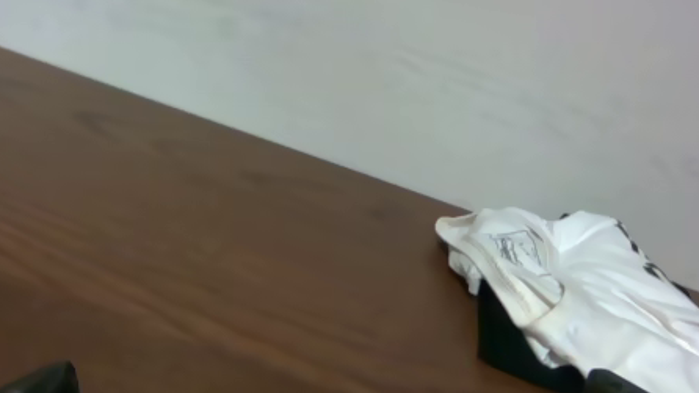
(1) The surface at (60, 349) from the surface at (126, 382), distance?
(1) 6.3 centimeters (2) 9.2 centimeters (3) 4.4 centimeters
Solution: (3) 4.4 centimeters
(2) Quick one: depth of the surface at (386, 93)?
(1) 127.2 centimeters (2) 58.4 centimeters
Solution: (2) 58.4 centimeters
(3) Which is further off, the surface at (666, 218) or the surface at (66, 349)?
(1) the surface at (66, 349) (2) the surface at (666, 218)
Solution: (2) the surface at (666, 218)
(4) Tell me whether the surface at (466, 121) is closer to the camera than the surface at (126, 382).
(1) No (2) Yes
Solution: (1) No
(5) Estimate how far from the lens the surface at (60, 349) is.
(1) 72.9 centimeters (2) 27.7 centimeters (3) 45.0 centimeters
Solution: (2) 27.7 centimeters
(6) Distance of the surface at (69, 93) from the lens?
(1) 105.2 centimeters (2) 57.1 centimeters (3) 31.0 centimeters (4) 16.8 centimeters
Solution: (2) 57.1 centimeters
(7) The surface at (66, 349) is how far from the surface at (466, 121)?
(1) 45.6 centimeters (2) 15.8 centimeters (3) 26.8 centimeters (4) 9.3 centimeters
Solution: (1) 45.6 centimeters
